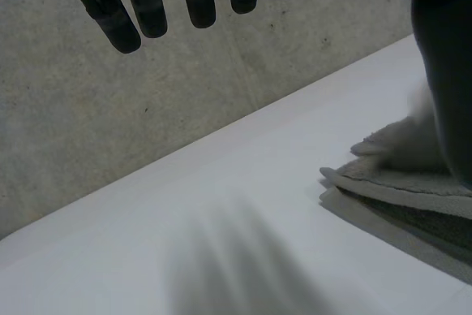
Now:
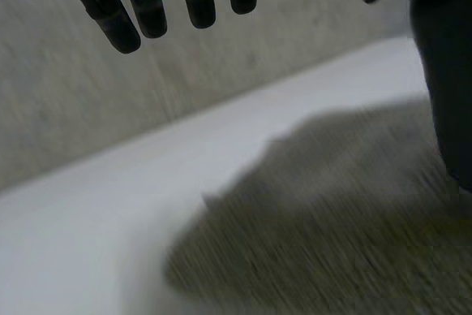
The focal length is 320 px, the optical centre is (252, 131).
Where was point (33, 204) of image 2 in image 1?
[154, 184]
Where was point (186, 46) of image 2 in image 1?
[265, 36]
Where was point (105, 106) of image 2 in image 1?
[197, 97]
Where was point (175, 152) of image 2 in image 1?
[272, 134]
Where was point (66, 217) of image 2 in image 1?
[192, 193]
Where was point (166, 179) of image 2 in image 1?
[275, 156]
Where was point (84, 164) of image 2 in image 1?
[184, 150]
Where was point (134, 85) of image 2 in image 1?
[220, 76]
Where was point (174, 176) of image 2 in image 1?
[283, 154]
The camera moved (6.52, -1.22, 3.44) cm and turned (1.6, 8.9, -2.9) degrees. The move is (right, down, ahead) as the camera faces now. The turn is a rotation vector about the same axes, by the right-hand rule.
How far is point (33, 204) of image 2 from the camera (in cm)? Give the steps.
Match in image 1: (154, 184)
Lens distortion: small
Corrected for the turn = (154, 184) rotated by (-1.6, -8.9, 2.9) degrees = (93, 190)
Parallax in x = 93 - 33 = 60 px
Pixels from centre = 93 - 252 = -159 px
Depth = (focal length × move right - pixels from centre × move ahead) / parallax = (320 × 6.52 - (-159) × 3.44) / 60 = (2086.4 - (-546.96)) / 60 = 2633.36 / 60 = 43.9 cm
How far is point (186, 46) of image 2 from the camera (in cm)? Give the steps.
Match in image 1: (265, 36)
Lens distortion: small
Corrected for the turn = (265, 36) rotated by (-1.6, -8.9, 2.9) degrees = (220, 45)
Parallax in x = 220 - 186 = 34 px
Pixels from centre = 220 - 252 = -32 px
Depth = (focal length × move right - pixels from centre × move ahead) / parallax = (320 × 6.52 - (-32) × 3.44) / 34 = (2086.4 - (-110.08)) / 34 = 2196.48 / 34 = 64.6 cm
